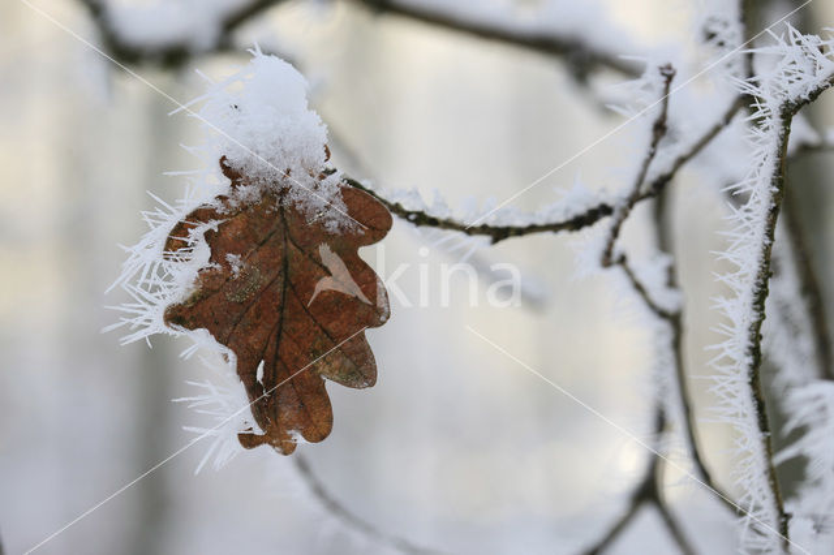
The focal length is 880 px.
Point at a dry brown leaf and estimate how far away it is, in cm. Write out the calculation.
Position in the image: (286, 304)
Endpoints: (223, 160), (312, 439)
Span in pixels = sqrt((312 - 223)^2 + (439 - 160)^2) = 293 px
Actual span: about 8.2 cm
Distance from the camera = focal length * actual span / span in pixels = 880 * 8.2 / 293 = 24.6 cm
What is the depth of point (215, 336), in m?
0.246
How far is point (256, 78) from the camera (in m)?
0.236
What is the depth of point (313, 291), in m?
0.246
